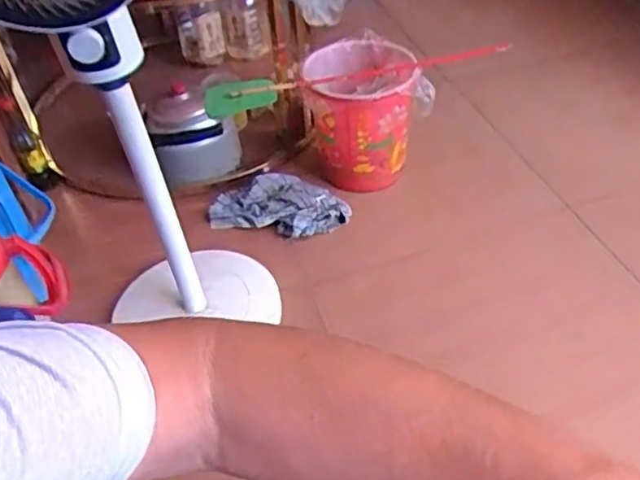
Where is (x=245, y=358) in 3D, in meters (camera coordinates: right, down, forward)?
(-0.036, 0.058, 0.312)

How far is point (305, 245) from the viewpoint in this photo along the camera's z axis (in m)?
1.288

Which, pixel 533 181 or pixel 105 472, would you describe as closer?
pixel 105 472

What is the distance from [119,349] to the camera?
28.9 centimetres

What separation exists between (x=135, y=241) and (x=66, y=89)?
0.339 meters

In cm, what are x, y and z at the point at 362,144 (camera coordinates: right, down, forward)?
(8.8, -19.8, 129.7)

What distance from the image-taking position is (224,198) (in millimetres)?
1333

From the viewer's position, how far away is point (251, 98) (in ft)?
3.897

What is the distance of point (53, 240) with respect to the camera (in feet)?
4.400

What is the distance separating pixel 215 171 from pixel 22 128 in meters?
0.397

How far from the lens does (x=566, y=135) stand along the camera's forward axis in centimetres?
148.0

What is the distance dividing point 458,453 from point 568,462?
0.158ft

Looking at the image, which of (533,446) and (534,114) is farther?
(534,114)

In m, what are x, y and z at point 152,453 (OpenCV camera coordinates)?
(-0.076, 0.097, 0.290)

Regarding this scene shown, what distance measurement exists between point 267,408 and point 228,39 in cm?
156.6

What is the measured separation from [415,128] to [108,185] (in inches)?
28.97

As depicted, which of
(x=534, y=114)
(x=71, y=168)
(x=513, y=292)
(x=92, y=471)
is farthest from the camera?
(x=534, y=114)

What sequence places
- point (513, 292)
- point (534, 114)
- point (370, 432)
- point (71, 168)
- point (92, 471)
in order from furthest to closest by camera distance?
1. point (534, 114)
2. point (71, 168)
3. point (513, 292)
4. point (370, 432)
5. point (92, 471)

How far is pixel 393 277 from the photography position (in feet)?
4.138

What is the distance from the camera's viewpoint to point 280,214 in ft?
4.326

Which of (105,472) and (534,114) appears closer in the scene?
(105,472)

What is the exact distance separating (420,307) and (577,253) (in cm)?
33.4

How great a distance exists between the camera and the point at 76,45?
681 millimetres
